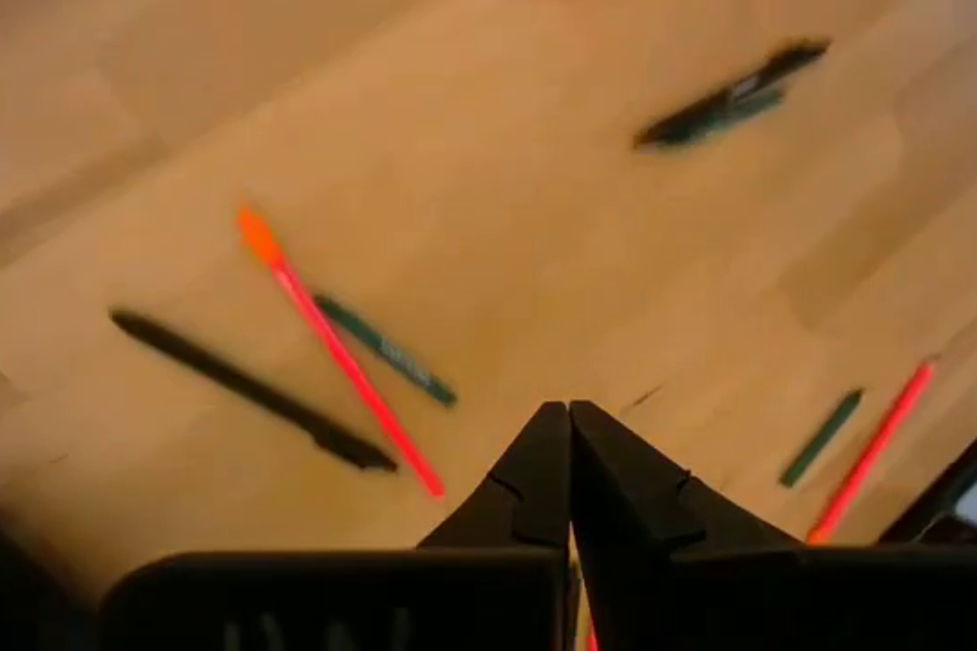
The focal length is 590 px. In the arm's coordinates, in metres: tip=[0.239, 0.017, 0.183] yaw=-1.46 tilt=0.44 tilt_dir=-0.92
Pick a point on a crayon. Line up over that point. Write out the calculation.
Crayon: pixel (822, 436)
Going straight down, the gripper lands at: (382, 323)
Error right in the picture ~ 0.301 m
Error up in the picture ~ -0.094 m
Picture right, in the arm's axes = (cos(yaw), sin(yaw)) = (cos(-1.46), sin(-1.46)) = (0.111, -0.994)
Picture up, in the arm's axes = (-sin(yaw), cos(yaw)) = (0.994, 0.111)
Move = error right * picture right + error up * picture up = 0.301 * (0.111, -0.994) + (-0.094) * (0.994, 0.111) = (-0.060, -0.310) m
Goal = tip + move = (0.239, 0.017) + (-0.060, -0.310) = (0.179, -0.293) m
Distance to move = sqrt((-0.060)**2 + (-0.310)**2) = 0.316 m
Lined up to begin with (within 0.02 m)? 0.316 >= 0.02, so no
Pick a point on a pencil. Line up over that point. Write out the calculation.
Pencil: pixel (874, 449)
Going straight down, the gripper lands at: (382, 323)
Error right in the picture ~ 0.350 m
Error up in the picture ~ -0.108 m
Picture right, in the arm's axes = (cos(yaw), sin(yaw)) = (cos(-1.46), sin(-1.46)) = (0.111, -0.994)
Picture up, in the arm's axes = (-sin(yaw), cos(yaw)) = (0.994, 0.111)
Move = error right * picture right + error up * picture up = 0.350 * (0.111, -0.994) + (-0.108) * (0.994, 0.111) = (-0.069, -0.360) m
Goal = tip + move = (0.239, 0.017) + (-0.069, -0.360) = (0.170, -0.343) m
Distance to move = sqrt((-0.069)**2 + (-0.360)**2) = 0.367 m
Lined up to begin with (within 0.02 m)? 0.367 >= 0.02, so no
